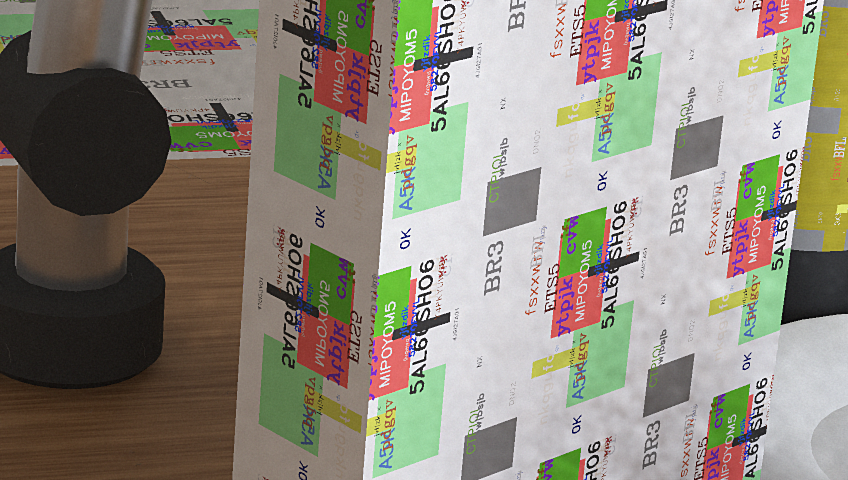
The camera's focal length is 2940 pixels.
sensor-to-spot at 236,466 distance (inches) = 36
the spot at 58,244 depth (inches) = 43
farthest of the spot at 460,251 and the spot at 43,107 = spot at 43,107
measured depth of the spot at 226,450 (inches) = 42
farther from camera (the spot at 22,8 vs the spot at 519,479) = spot at 22,8
the spot at 460,251 to the spot at 236,466 dist (inches) = 4
